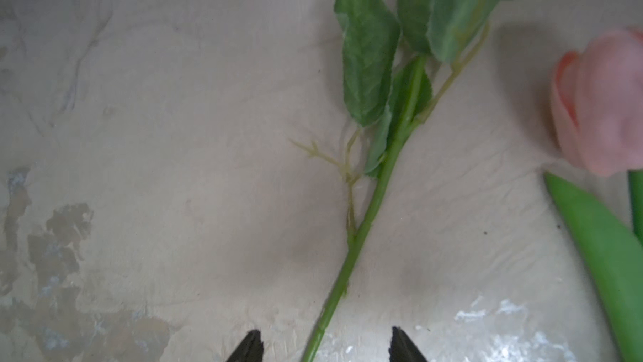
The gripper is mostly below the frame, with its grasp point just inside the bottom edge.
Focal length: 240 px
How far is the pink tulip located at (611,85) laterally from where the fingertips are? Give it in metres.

Looks like 0.092m right.

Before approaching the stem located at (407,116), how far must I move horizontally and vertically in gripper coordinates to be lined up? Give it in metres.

You'd move 0.037m right and 0.075m up.

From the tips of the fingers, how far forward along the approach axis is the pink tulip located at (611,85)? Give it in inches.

Something like 0.9in.

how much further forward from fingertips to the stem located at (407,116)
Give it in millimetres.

50mm forward.

